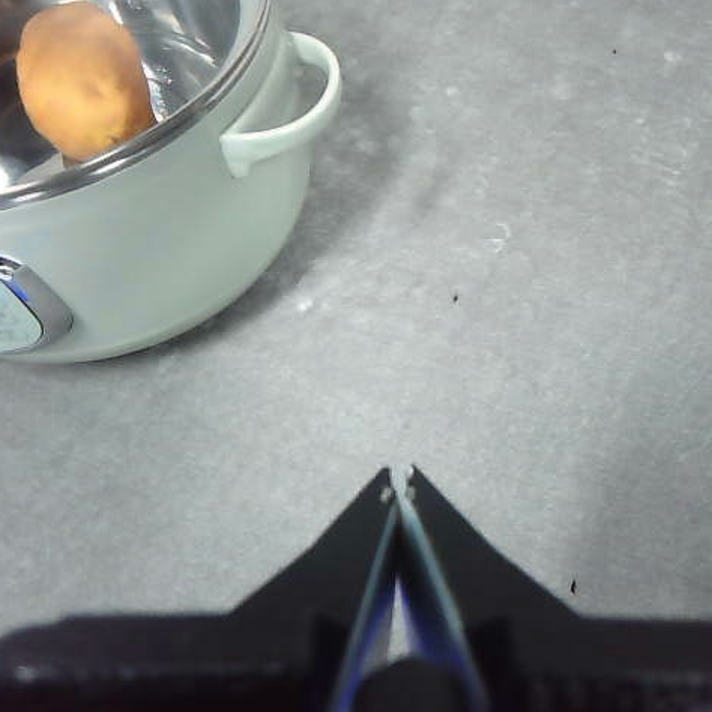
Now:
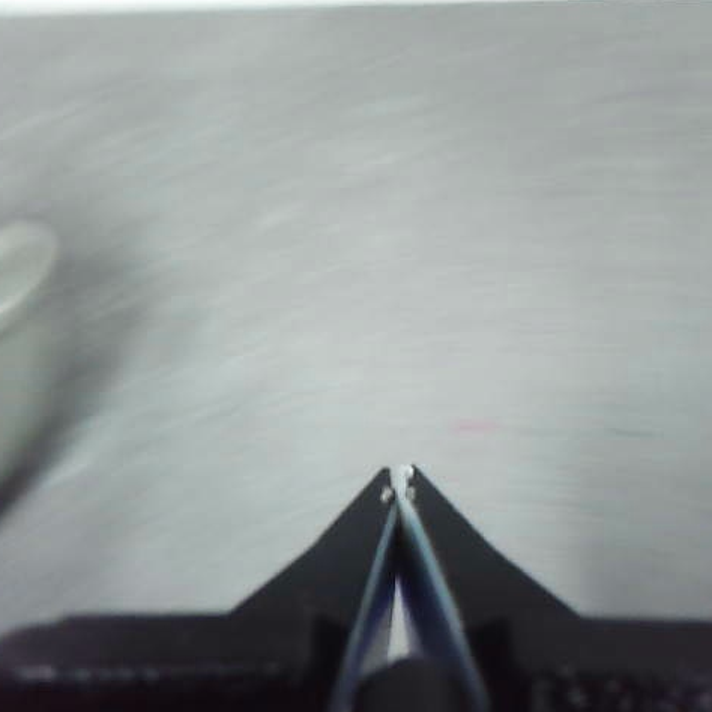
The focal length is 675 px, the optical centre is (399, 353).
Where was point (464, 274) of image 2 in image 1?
out of view
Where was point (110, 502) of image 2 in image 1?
[335, 348]
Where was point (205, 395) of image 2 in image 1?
[447, 269]
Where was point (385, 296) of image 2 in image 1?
[666, 218]
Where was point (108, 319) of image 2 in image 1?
[366, 156]
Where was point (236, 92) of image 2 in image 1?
out of view
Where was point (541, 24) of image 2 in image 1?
out of view
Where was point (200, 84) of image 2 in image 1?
out of view
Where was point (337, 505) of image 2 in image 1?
[560, 431]
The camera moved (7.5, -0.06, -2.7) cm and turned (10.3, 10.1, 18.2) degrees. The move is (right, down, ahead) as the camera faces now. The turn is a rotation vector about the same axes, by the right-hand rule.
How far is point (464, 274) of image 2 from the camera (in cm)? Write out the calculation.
Same point in image 1: out of view, so can't triangulate
Depth ≈ 47.8 cm
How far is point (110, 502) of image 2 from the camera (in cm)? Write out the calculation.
Same point in image 1: (335, 348)
Lens distortion: small
With the camera's turn undone = (335, 348) rotated by (-10.3, -10.1, -18.2) degrees = (233, 512)
Shift in x = 233 - 110 = 123 px
Pixels from centre = 233 - 399 = -166 px
Depth = (focal length · move right - pixels from centre · move ahead) / shift = (675 · 7.5 - (-166) · (-2.7)) / 123 = (5062.5 - 448.2) / 123 = 4614.3 / 123 = 37.5 cm
